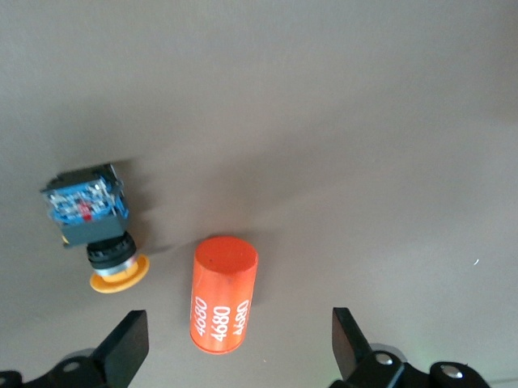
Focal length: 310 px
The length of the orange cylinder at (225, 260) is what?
0.090 m end to end.
